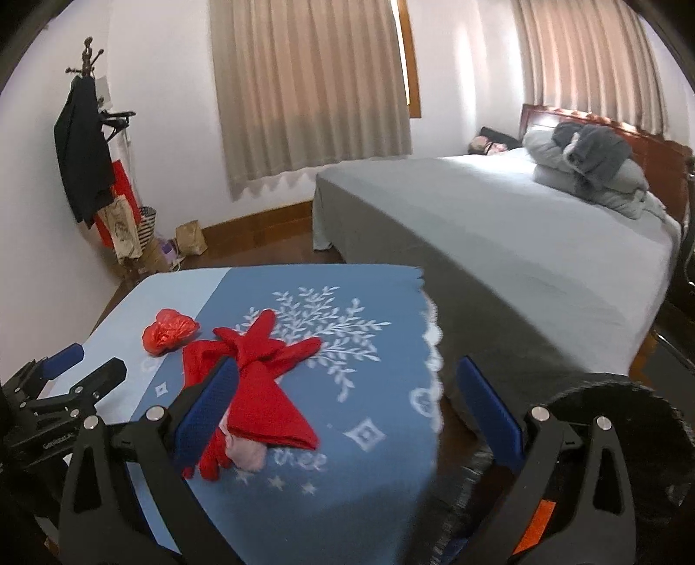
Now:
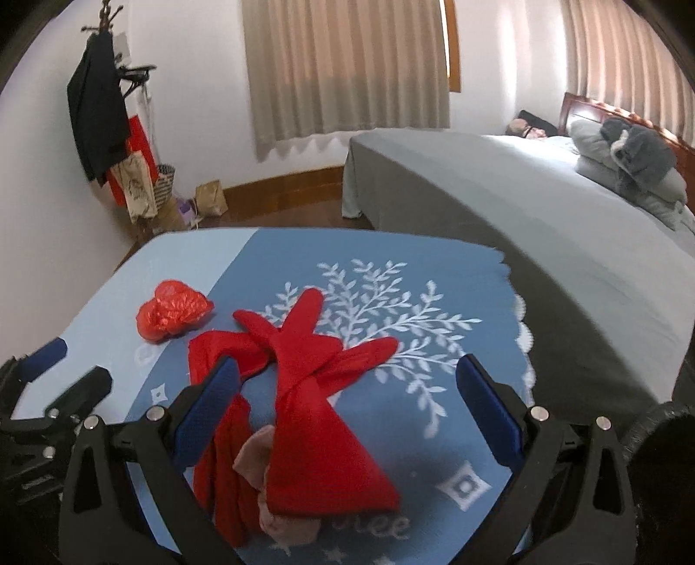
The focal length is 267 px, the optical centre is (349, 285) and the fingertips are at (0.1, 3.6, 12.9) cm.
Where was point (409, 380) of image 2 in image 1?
[330, 365]
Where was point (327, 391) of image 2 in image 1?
[274, 374]
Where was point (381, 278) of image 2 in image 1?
[318, 299]
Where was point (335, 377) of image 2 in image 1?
[279, 365]
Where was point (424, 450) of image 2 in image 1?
[337, 409]
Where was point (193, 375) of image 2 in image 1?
[187, 372]
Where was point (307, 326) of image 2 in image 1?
[262, 334]
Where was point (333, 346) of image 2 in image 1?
[278, 345]
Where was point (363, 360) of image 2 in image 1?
[298, 353]
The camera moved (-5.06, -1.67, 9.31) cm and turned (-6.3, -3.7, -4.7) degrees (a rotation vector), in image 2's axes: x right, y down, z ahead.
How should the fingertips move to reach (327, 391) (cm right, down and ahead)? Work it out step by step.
Same point in image 1: (274, 374)
Lens distortion: small
Corrected for the turn = (274, 374) rotated by (6.3, 3.7, 4.7) degrees = (289, 336)
Parallax in y = 336 - 391 = -55 px
Pixels from centre = 336 - 285 = 51 px
Depth = (focal length × move down - pixels from centre × move ahead) / parallax = (267 × (-1.67) - 51 × 9.31) / (-55) = (-445.89 - 474.81) / (-55) = -920.7 / (-55) = 16.7 cm
Right of the camera ≈ -1.4 cm
Down from the camera ≈ 7.0 cm
From the fingertips = (right, down, depth) - fingertips = (-1.4, 7.0, 16.7) - (0.1, 3.6, 12.9) = (-1.5, 3.4, 3.8) cm
Between the fingers? no
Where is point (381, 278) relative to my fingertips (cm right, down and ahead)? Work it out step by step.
Same point in image 1: (318, 299)
Lens distortion: small
Corrected for the turn = (318, 299) rotated by (6.3, 3.7, 4.7) degrees = (336, 268)
Parallax in x = 336 - 381 = -45 px
Pixels from centre = 336 - 349 = -13 px
Depth = (focal length × move right - pixels from centre × move ahead) / parallax = (267 × (-5.06) - (-13) × 9.31) / (-45) = (-1351.02 - (-121.03)) / (-45) = -1229.99 / (-45) = 27.3 cm
Right of the camera = (x - centre x) × depth / focal length = (381 - 349) × 27.3 / 267 = 3.3 cm
Down from the camera = (y - centre y) × depth / focal length = (278 - 285) × 27.3 / 267 = -0.7 cm
From the fingertips = (right, down, depth) - fingertips = (3.3, -0.7, 27.3) - (0.1, 3.6, 12.9) = (3.2, -4.3, 14.4) cm
Between the fingers? no
